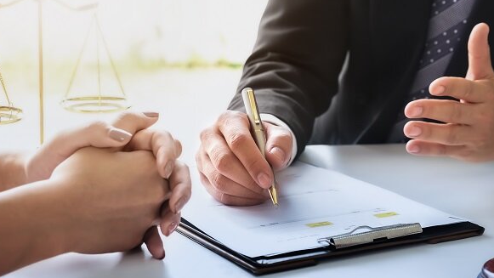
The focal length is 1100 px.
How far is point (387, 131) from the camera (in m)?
1.672
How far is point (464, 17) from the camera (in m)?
1.566
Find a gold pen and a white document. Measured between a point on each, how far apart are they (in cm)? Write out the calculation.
Gold pen: pixel (258, 133), depth ≈ 115.5 cm
White document: pixel (304, 212), depth ≈ 105.5 cm
Offset across the image ≈ 9.4 cm
Depth offset = 115.5 - 105.5 = 10.0 cm
Distance = √(offset across the image² + depth offset²) = √(9.4² + 10.0²) = 13.7 cm
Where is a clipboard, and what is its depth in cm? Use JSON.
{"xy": [335, 244], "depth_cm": 94.5}
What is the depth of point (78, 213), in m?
0.901
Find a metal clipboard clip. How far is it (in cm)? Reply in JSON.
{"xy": [371, 235], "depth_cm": 96.5}
